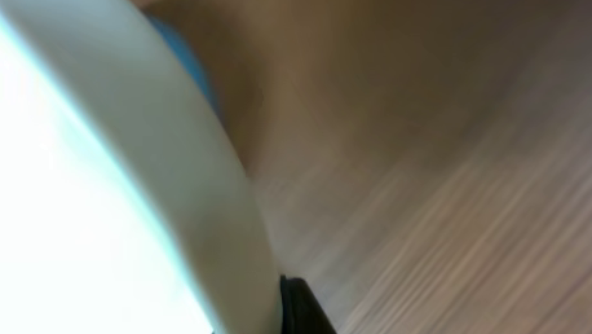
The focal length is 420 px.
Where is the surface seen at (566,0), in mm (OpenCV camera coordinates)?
(159, -98, 244)

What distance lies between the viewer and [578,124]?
242mm

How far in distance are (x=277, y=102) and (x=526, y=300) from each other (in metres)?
0.20

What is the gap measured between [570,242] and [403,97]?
0.417 ft

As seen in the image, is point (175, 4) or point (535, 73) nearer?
point (535, 73)

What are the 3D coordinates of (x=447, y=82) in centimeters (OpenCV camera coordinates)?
(9.7, -5.5, 26.9)

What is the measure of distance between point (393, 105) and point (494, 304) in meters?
0.14

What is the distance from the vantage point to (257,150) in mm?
322

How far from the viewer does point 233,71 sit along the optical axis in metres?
0.33

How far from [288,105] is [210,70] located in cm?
7.9

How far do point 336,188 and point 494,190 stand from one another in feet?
0.33

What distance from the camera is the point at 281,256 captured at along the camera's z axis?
31.3 cm

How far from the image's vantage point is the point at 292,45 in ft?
1.02

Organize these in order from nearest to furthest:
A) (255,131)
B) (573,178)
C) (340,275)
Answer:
(573,178), (340,275), (255,131)

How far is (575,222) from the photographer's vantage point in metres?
0.24

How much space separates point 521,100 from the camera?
0.830 ft

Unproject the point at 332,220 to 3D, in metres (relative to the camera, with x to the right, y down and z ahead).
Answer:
(0.025, 0.037, 0.298)

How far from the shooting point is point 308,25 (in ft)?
1.01

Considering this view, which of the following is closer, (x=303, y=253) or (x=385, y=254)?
(x=385, y=254)

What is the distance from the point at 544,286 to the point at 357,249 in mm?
111

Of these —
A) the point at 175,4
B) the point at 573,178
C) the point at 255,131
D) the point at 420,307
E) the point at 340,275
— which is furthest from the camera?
the point at 175,4

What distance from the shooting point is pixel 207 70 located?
34.2 cm

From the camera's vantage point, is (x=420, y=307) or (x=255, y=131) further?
(x=255, y=131)
